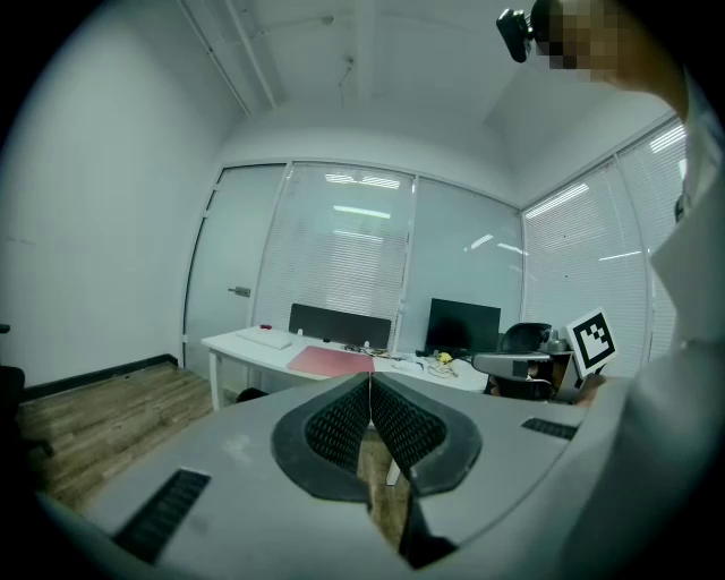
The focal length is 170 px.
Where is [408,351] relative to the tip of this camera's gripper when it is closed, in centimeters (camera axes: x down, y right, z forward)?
(44.7, 33.7, 120.3)

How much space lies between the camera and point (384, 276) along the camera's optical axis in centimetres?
135.5

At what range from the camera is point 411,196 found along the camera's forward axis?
4.607 feet

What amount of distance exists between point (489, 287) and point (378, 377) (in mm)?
1700

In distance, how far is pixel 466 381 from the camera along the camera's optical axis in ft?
2.731

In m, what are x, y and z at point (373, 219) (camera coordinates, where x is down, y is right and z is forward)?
(-0.597, 0.066, 1.381)

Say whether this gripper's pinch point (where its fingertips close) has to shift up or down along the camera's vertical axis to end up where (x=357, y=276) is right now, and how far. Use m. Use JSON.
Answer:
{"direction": "up", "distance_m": 0.155}

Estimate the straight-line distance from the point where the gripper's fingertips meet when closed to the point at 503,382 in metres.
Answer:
0.206

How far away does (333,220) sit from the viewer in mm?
1370

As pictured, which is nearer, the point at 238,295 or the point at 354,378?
the point at 354,378

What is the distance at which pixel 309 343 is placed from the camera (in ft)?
3.696

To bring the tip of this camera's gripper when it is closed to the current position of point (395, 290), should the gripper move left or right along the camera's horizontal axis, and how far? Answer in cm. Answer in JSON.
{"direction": "right", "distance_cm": 23.5}

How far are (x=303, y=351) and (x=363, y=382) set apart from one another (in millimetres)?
985

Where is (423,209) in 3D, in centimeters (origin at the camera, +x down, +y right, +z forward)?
(-71.9, 51.1, 139.6)

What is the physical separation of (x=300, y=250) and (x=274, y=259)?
0.792ft

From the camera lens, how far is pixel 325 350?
3.480 feet

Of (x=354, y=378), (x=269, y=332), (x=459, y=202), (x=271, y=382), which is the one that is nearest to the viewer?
(x=354, y=378)

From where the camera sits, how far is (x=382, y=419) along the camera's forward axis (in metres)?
0.089

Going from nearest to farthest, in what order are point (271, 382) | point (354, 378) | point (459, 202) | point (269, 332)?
point (354, 378) < point (269, 332) < point (271, 382) < point (459, 202)

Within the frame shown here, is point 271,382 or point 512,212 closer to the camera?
point 271,382

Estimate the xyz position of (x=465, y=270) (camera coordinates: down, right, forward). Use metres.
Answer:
(-0.172, 0.868, 1.368)

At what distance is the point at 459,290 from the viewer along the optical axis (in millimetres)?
1356

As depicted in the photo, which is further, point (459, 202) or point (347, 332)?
point (459, 202)

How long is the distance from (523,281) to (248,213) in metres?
2.769

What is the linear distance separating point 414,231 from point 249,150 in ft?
6.532

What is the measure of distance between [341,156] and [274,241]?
1033 millimetres

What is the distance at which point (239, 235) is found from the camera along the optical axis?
1332mm
